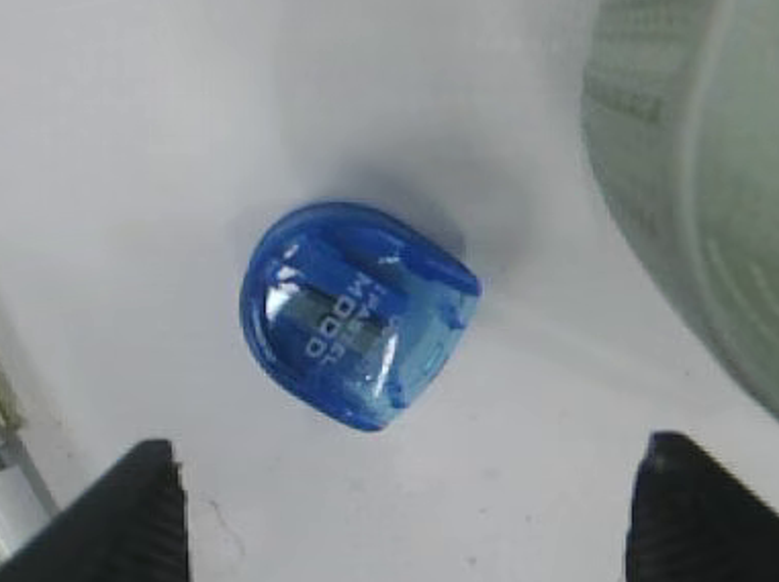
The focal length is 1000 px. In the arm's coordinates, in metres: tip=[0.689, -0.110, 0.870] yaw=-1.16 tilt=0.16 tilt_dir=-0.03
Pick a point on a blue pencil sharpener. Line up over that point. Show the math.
Blue pencil sharpener: at (354, 305)
Going straight down, the gripper lands at: (375, 306)
Gap right in the image ≈ -0.003 m
Gap up in the image ≈ 0.000 m
Image right, in the arm's axes = (cos(yaw), sin(yaw)) = (cos(-1.16), sin(-1.16)) = (0.399, -0.917)
Image up, in the arm's axes = (-sin(yaw), cos(yaw)) = (0.917, 0.399)
Move = gap right * image right + gap up * image up = -0.003 * (0.399, -0.917) + 0.000 * (0.917, 0.399) = (-0.001, 0.003) m
Goal = tip + move = (0.689, -0.110) + (-0.001, 0.003) = (0.688, -0.107) m
Distance to move = sqrt((-0.001)^2 + 0.003^2) = 0.003 m
Lined up already (within 0.02 m)? 0.003 < 0.02, so yes
